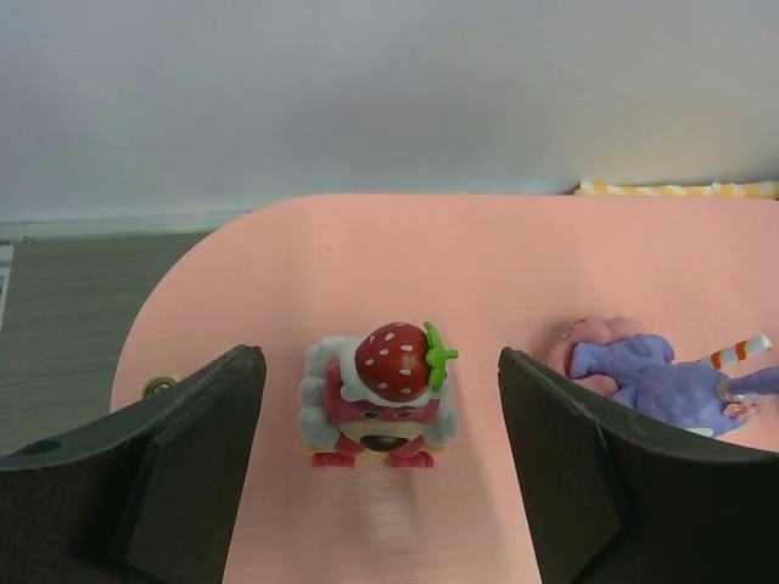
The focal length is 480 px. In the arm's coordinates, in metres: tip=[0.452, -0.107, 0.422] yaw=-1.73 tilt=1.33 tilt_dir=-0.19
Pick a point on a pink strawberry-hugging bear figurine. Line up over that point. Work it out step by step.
Pink strawberry-hugging bear figurine: pixel (374, 392)
Where the gripper would land: (379, 353)
Offset right in the picture ≈ -0.004 m
Offset up in the picture ≈ -0.016 m
Picture right, in the arm's axes = (cos(yaw), sin(yaw)) = (cos(-1.73), sin(-1.73)) = (-0.159, -0.987)
Picture up, in the arm's axes = (-sin(yaw), cos(yaw)) = (0.987, -0.159)
Move = offset right × picture right + offset up × picture up = -0.004 × (-0.159, -0.987) + (-0.016) × (0.987, -0.159) = (-0.015, 0.006) m
Target = tip + move = (0.452, -0.107) + (-0.015, 0.006) = (0.437, -0.101) m
Distance to move = √((-0.015)² + 0.006²) = 0.016 m
Lined up to begin with (within 0.02 m)? 0.016 < 0.02, so yes
